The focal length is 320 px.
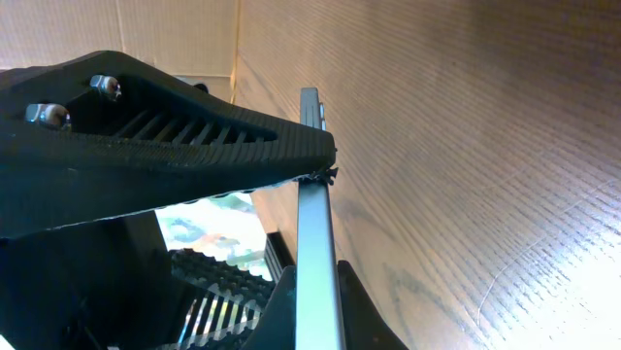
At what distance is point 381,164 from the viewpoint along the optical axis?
0.856ft

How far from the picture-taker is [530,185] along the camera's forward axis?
0.154 meters

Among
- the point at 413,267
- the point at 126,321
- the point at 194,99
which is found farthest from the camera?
the point at 413,267

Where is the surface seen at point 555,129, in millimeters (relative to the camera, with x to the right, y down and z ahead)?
(113, -20, 142)

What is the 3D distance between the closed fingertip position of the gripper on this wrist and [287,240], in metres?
0.403

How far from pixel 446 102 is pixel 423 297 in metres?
0.139

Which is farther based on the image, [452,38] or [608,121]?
[452,38]

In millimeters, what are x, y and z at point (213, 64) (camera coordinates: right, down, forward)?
(-205, -238, 689)

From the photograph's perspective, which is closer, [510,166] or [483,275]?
[510,166]

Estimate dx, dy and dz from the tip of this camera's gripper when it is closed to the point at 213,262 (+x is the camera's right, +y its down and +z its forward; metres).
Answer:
(-0.043, 0.007, 0.052)

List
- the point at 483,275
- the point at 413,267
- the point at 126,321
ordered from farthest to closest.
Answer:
the point at 413,267 → the point at 483,275 → the point at 126,321

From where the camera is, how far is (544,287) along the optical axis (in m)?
0.152

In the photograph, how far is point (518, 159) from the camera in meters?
0.158

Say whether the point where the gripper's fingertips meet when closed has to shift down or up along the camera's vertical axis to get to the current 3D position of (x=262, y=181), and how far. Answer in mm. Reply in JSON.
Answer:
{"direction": "up", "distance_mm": 33}

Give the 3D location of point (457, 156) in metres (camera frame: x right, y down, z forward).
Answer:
(0.092, -0.011, 0.192)

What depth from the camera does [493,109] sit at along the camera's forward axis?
168 mm

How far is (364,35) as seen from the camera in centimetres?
26.6

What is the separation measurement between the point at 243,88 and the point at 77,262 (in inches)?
23.86

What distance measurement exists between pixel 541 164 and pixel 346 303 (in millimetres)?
132

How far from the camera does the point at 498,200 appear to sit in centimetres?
17.0

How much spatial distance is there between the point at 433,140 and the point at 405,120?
1.20 inches

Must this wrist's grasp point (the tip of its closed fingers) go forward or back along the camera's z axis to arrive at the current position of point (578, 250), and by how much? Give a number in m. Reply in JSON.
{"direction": "forward", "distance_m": 0.043}

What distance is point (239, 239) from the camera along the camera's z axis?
3.414 ft

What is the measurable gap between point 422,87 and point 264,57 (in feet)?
1.194

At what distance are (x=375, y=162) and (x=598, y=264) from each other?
6.26 inches

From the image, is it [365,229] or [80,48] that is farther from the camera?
[80,48]

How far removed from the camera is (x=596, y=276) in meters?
0.133
